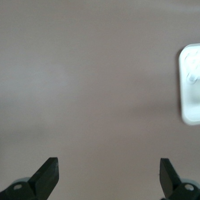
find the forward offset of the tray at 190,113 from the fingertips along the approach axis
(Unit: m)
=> 0.341
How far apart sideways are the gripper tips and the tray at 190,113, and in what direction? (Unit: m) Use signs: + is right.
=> +0.215
